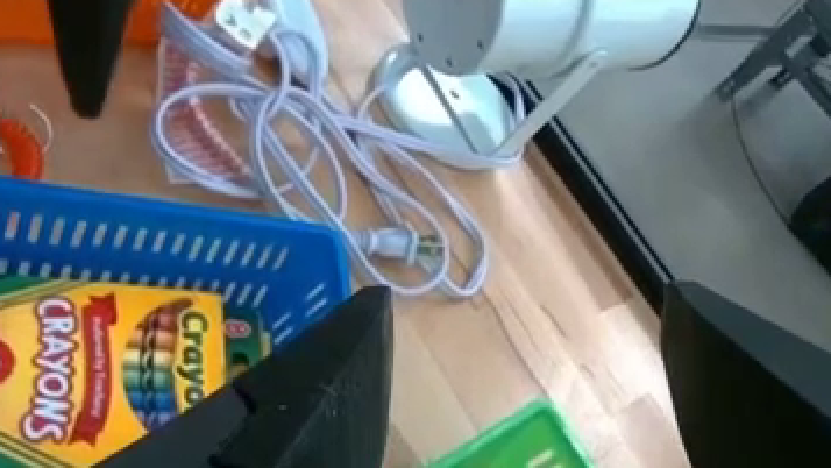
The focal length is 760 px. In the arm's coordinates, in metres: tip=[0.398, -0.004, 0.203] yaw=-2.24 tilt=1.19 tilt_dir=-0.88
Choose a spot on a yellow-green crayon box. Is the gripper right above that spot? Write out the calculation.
Yellow-green crayon box: at (61, 364)
Spot straight below the gripper: below the picture
Error right in the picture ≈ -0.071 m
Error up in the picture ≈ 0.072 m
Picture right, in the arm's axes = (cos(yaw), sin(yaw)) = (cos(-2.24), sin(-2.24)) = (-0.620, -0.784)
Picture up, in the arm's axes = (-sin(yaw), cos(yaw)) = (0.784, -0.620)
Move = error right * picture right + error up * picture up = -0.071 * (-0.620, -0.784) + 0.072 * (0.784, -0.620) = (0.100, 0.011) m
Goal = tip + move = (0.398, -0.004) + (0.100, 0.011) = (0.498, 0.007) m
Length of the move = sqrt(0.100^2 + 0.011^2) = 0.101 m
Lined up (within 0.02 m)? 0.101 >= 0.02, so no
